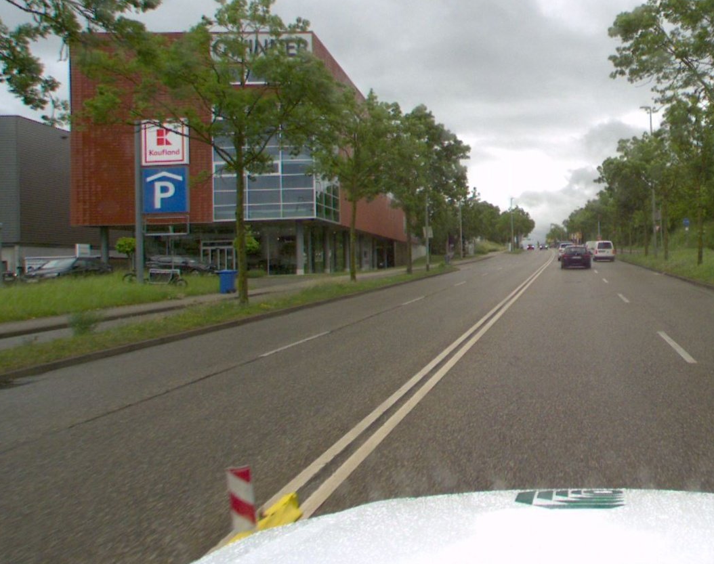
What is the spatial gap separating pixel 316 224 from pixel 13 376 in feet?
151

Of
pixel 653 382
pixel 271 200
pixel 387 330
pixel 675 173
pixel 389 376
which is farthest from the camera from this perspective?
pixel 271 200

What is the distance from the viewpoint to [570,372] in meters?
7.49

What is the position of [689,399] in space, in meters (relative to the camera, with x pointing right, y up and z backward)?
(3.19, -1.17, -5.85)

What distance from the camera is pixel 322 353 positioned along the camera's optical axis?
10.9 m

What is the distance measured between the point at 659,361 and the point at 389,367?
3.51m

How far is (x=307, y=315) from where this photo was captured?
1868cm

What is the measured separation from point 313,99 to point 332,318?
6.84m

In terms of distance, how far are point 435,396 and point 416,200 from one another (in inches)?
1247

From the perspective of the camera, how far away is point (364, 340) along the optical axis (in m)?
12.0

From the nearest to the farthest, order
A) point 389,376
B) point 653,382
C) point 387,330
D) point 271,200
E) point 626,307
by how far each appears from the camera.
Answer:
point 653,382, point 389,376, point 387,330, point 626,307, point 271,200

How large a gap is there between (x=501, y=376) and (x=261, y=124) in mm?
13491

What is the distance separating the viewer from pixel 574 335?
10.5 m

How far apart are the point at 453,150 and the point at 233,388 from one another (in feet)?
105

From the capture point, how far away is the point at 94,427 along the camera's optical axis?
289 inches

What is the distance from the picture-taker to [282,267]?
5504 cm

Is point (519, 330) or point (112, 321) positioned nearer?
point (519, 330)

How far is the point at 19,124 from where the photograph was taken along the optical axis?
68053 mm

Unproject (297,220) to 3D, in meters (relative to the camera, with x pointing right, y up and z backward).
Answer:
(-3.73, 4.53, -51.75)

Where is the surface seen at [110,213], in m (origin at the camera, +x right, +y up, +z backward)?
(-16.10, 4.93, -53.52)

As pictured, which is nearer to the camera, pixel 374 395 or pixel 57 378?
pixel 374 395

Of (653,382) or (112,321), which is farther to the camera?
(112,321)

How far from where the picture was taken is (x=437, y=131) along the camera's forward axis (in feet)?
122
